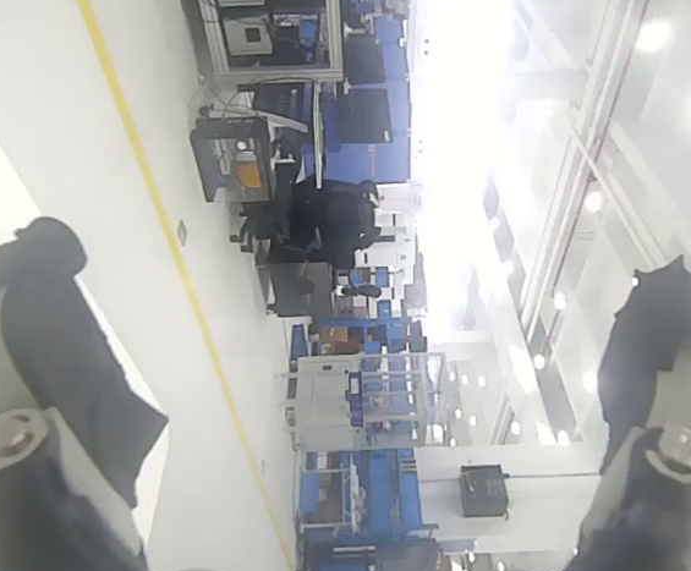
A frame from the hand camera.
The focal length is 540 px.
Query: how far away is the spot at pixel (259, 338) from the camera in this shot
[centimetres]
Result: It's about 463.9 centimetres away.
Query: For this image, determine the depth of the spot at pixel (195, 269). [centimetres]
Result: It's about 305.7 centimetres away.
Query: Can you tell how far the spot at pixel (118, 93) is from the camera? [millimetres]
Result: Its depth is about 2212 millimetres.
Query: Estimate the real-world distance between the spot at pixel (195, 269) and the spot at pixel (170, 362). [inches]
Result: They're about 22.6 inches apart.
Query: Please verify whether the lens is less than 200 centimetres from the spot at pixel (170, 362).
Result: no
